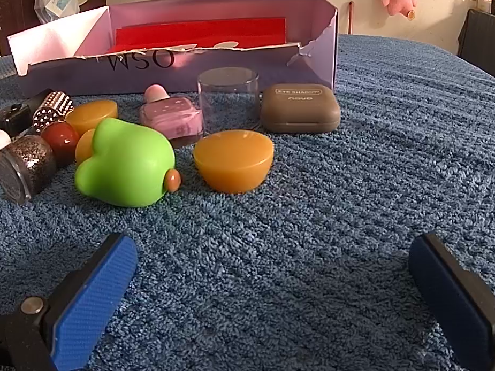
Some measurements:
Does a leftward nudge carry the green-yellow toy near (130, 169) toward the centre or away from the centre of the image?
away from the centre

Looking at this photo's reflection in a mirror, which side of the picture is the green-yellow toy on, right or left?
right

Would it be accurate to say the green-yellow toy is farther from the camera than the pink bottle near (175, 118)?
no

